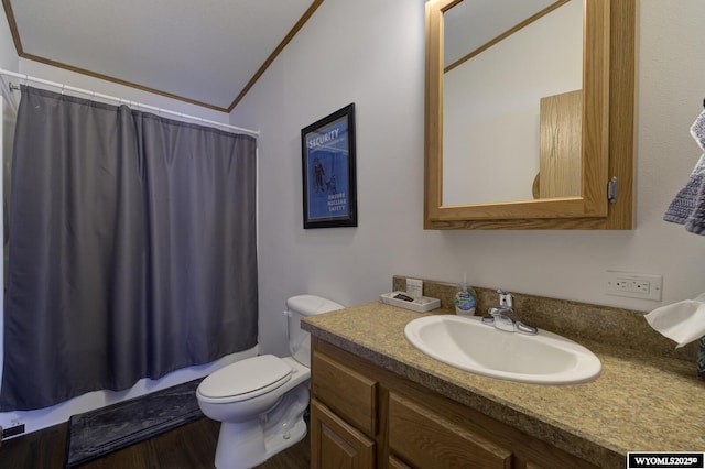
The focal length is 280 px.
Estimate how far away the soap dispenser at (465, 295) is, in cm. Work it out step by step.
Edges: (464, 274), (464, 315)
Physical size ≈ 15.5 cm
Apparent size = 315 − 274 = 41 px
Distance = focal length × physical size ÷ apparent size = 280 × 15.5 ÷ 41 = 105.9 cm
